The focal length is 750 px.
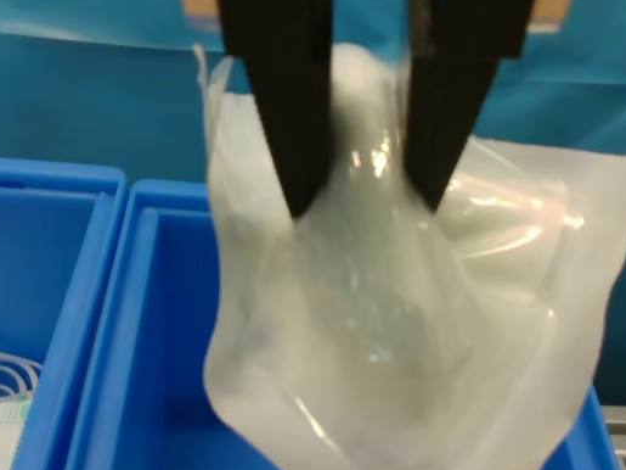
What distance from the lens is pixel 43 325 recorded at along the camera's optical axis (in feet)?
1.064

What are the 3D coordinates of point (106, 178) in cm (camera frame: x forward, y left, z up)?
(27.4, 7.4, 2.0)

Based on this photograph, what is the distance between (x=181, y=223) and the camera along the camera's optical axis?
267mm

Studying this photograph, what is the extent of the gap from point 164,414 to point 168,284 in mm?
71

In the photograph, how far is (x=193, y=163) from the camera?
17.62 inches

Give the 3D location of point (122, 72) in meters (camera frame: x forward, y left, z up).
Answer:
(0.405, 0.101, 0.086)

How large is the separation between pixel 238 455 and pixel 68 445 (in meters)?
0.141

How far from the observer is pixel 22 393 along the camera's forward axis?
33.4 centimetres

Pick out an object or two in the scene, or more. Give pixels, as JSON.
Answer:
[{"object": "cotton packet", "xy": [410, 336]}]

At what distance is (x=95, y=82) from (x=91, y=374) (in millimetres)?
234

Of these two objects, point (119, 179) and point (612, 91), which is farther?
point (612, 91)

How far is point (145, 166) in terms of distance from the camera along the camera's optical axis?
1.471 feet

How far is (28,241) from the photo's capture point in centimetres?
29.2

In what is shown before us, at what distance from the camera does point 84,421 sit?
0.206 m

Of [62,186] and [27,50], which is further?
[27,50]

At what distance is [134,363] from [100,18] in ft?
0.717

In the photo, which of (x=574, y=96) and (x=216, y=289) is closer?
(x=216, y=289)

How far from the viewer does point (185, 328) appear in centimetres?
31.3
